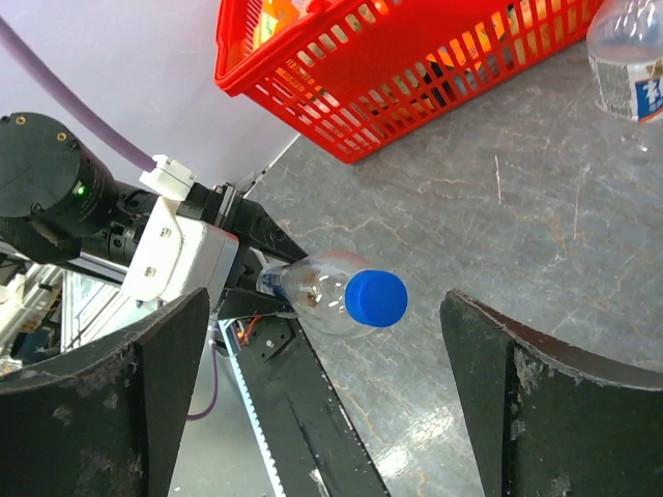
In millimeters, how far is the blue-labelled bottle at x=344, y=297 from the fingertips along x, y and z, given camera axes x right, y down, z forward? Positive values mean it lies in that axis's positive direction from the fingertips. (10, 9, 74)
